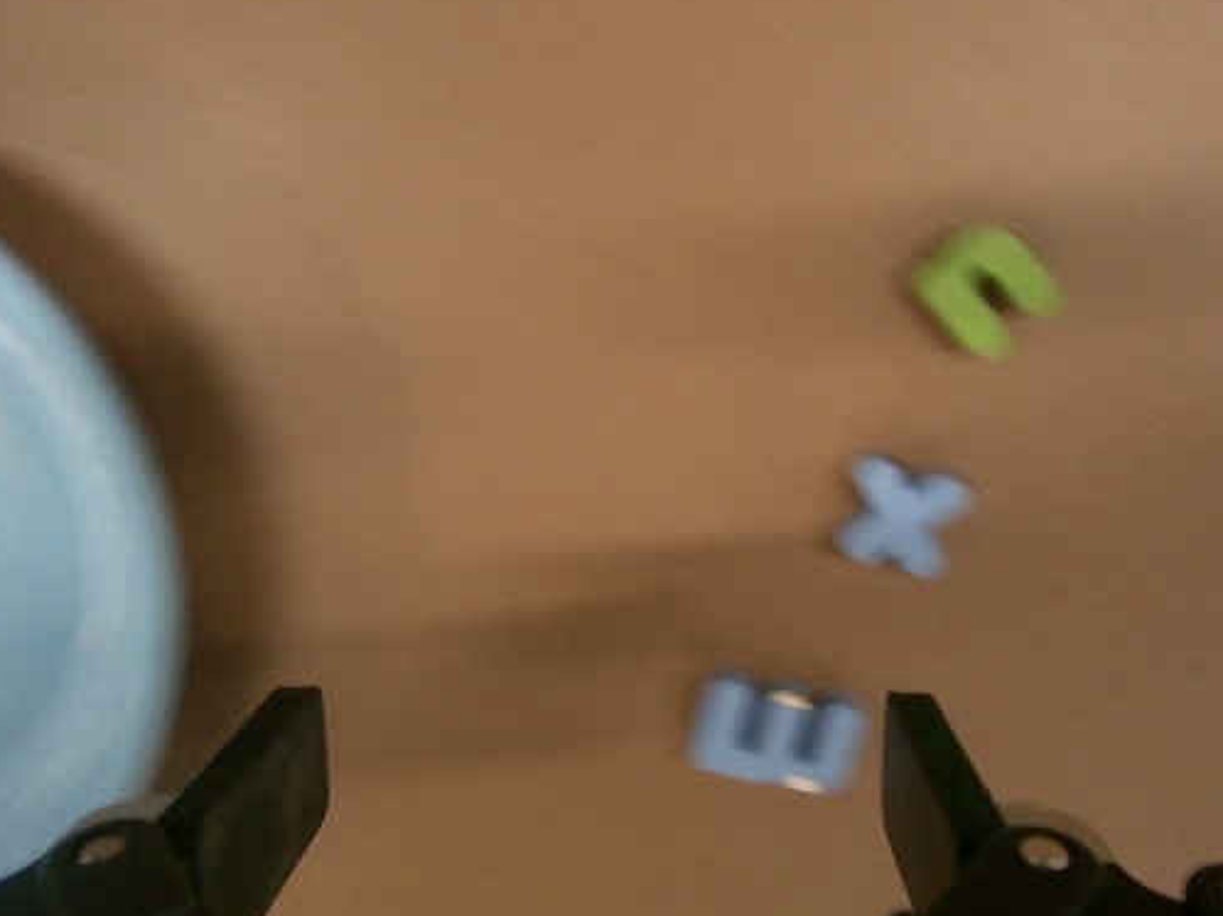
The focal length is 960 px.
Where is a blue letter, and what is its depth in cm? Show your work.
Pixel: (774, 733)
Edge pixels: (692, 717), (861, 753)
Size in pixels = √((861 − 692)² + (753 − 717)²) = 173 px
Physical size ≈ 4.3 cm
Distance from the camera = focal length × physical size ÷ size in pixels = 960 × 4.3 ÷ 173 = 23.9 cm
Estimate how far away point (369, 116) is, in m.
0.205
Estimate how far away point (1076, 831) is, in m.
0.107
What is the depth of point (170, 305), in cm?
21.0
